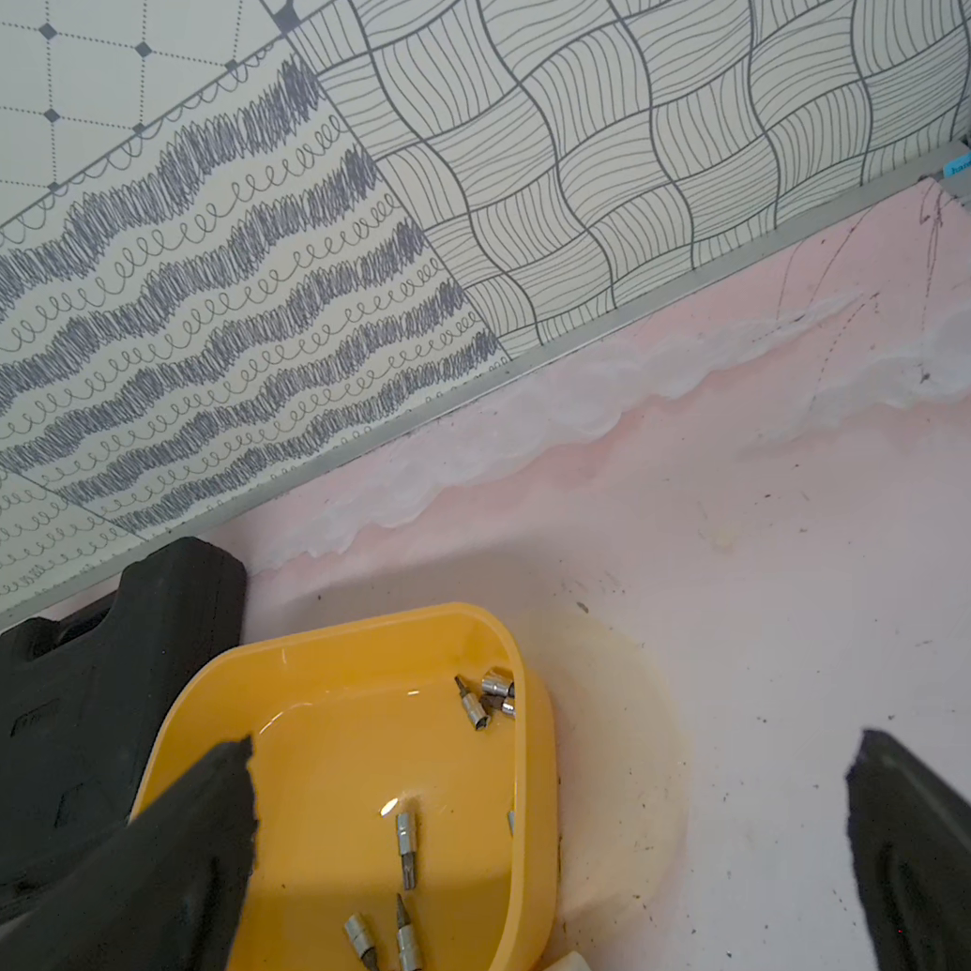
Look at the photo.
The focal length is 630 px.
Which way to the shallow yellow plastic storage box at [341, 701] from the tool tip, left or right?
My answer: left.
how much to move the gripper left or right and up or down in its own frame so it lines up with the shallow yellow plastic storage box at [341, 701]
The gripper should go 131mm left and 248mm down.
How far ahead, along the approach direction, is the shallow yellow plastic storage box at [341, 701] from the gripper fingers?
Around 219mm forward.
